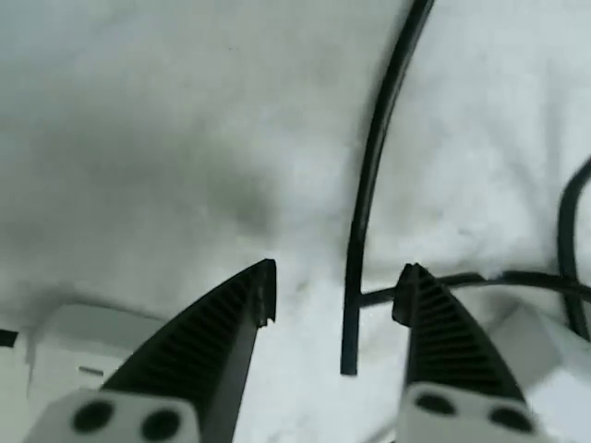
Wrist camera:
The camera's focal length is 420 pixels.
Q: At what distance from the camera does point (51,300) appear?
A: Roughly 15 cm.
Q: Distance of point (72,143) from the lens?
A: Close to 13 cm.
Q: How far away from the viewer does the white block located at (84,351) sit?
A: That's 15 cm.
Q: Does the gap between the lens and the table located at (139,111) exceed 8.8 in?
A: no
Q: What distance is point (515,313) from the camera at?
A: It's about 16 cm away.
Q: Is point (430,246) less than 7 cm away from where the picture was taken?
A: no
